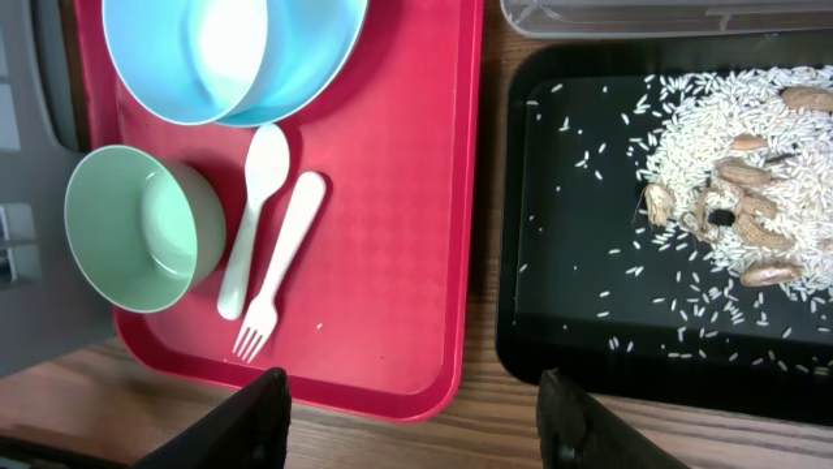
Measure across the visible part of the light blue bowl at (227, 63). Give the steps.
Real size ≈ 15.0 cm
Edge pixels: (113, 63), (342, 63)
Size in pixels = 342 − 113 = 229 px
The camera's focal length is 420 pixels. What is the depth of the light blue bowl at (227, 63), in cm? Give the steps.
Distance from the camera = focal length × real size ÷ size in pixels = 420 × 15.0 ÷ 229 = 27.5 cm
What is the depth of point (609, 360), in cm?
26.3
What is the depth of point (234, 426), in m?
0.067
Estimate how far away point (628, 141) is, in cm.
23.9
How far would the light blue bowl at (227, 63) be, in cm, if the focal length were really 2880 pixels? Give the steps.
Distance from the camera = focal length × real size ÷ size in pixels = 2880 × 15.0 ÷ 229 = 188.6 cm
